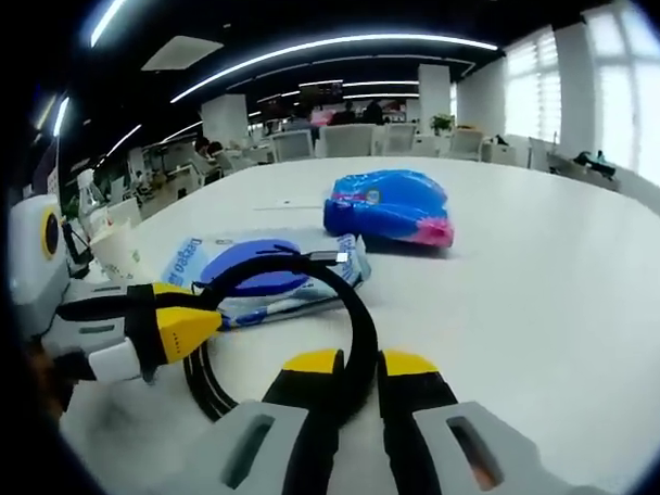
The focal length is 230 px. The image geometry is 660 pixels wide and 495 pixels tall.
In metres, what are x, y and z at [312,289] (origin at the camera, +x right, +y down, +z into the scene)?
(-0.014, 0.033, 0.180)

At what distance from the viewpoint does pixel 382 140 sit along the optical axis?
6.871 feet

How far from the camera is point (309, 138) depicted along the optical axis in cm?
222.1

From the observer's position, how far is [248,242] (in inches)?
9.85

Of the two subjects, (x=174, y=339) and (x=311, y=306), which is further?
(x=311, y=306)

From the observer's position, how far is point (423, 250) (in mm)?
232

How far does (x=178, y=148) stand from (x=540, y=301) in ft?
19.784

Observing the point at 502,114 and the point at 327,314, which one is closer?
the point at 327,314

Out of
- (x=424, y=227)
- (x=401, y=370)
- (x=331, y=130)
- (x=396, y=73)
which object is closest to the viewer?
(x=401, y=370)

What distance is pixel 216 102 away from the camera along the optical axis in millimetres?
4071

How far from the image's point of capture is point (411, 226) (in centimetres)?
21.2

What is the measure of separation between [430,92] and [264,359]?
5932mm

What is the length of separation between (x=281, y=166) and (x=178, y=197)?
4.201 metres

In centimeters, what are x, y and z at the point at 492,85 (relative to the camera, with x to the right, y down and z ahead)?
(318.9, -337.2, 289.9)

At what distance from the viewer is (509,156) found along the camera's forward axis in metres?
2.311

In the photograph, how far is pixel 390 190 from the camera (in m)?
0.237

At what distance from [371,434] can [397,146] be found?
2606 mm

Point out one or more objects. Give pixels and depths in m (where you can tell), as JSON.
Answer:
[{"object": "cable", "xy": [314, 311]}, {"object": "pouch", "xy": [389, 211], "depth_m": 0.221}, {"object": "cup", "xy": [122, 252]}, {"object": "pack", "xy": [273, 282], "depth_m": 0.187}]
